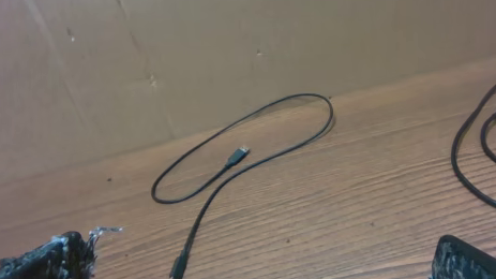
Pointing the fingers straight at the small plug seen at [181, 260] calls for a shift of 8.9 cm left and 20.7 cm down.
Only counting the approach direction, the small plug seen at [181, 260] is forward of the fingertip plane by 19.6 cm.
